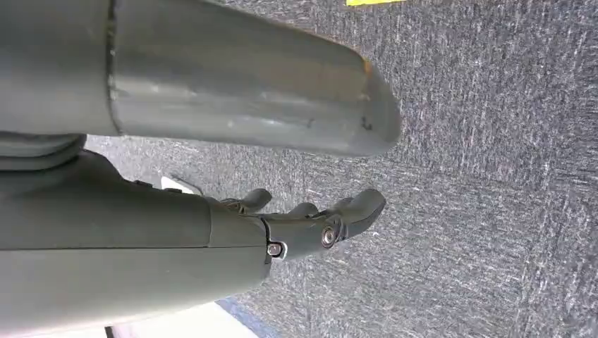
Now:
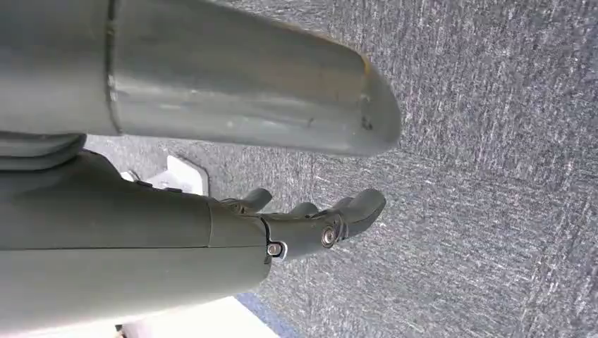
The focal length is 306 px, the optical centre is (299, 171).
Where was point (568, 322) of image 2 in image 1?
[560, 320]
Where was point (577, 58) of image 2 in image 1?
[542, 65]
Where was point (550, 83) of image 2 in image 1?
[520, 89]
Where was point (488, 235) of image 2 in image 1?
[477, 237]
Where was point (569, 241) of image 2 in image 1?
[553, 238]
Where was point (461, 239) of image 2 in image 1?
[452, 243]
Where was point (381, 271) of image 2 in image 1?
[377, 280]
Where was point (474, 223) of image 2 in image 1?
[463, 226]
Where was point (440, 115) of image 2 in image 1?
[422, 124]
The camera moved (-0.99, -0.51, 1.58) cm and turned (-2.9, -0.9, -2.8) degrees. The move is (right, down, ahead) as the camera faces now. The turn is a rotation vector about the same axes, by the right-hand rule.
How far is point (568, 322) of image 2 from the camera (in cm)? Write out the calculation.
Match in image 1: (560, 320)
Lens distortion: small
With the camera's turn undone = (560, 320) rotated by (2.9, 0.9, 2.8) degrees = (555, 316)
Parallax in x = 555 - 568 = -13 px
Pixels from centre = 555 - 299 = 256 px
Depth = (focal length * move right - pixels from centre * move ahead) / parallax = (306 * (-0.99) - 256 * 1.58) / (-13) = (-302.94 - 404.48) / (-13) = -707.42 / (-13) = 54.4 cm
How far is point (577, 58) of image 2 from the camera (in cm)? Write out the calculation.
Match in image 1: (542, 65)
Lens distortion: small
With the camera's turn undone = (542, 65) rotated by (2.9, 0.9, 2.8) degrees = (560, 58)
Parallax in x = 560 - 577 = -17 px
Pixels from centre = 560 - 299 = 261 px
Depth = (focal length * move right - pixels from centre * move ahead) / parallax = (306 * (-0.99) - 261 * 1.58) / (-17) = (-302.94 - 412.38) / (-17) = -715.32 / (-17) = 42.1 cm
